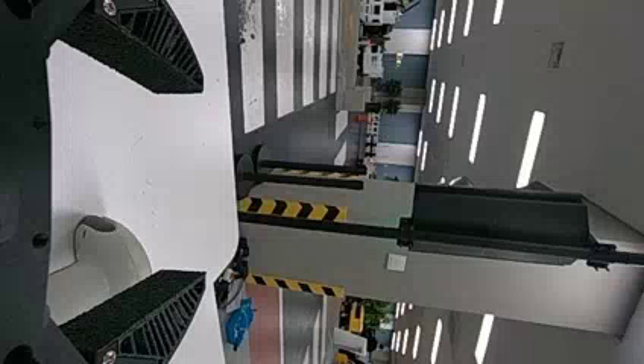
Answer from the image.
### Which is at less depth: the scanner at column 113, row 261 or the spot at column 260, row 185?
the scanner at column 113, row 261

### the depth at the spot at column 362, row 69?
8.64 meters

### Which sits in front relative to the camera, the spot at column 447, row 129 or the spot at column 397, row 141?
the spot at column 447, row 129

